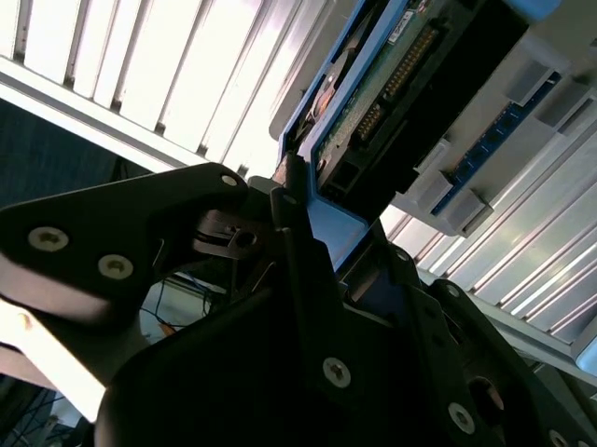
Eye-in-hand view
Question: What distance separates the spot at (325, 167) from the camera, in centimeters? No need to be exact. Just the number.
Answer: 14

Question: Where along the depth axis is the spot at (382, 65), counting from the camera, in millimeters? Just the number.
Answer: 125

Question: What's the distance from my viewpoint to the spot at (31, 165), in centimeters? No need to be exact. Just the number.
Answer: 125

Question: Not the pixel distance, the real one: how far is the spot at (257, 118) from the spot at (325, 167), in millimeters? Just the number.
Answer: 188

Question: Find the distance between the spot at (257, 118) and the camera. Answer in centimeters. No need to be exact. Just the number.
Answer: 31

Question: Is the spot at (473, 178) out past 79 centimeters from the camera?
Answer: no

